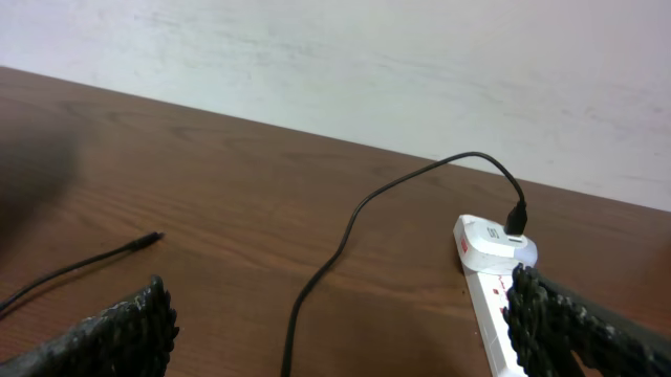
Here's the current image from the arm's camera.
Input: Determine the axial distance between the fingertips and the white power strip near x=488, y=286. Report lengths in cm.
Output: around 18.2 centimeters
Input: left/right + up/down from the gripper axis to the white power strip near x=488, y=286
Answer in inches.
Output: right 5.8 inches / down 5.8 inches
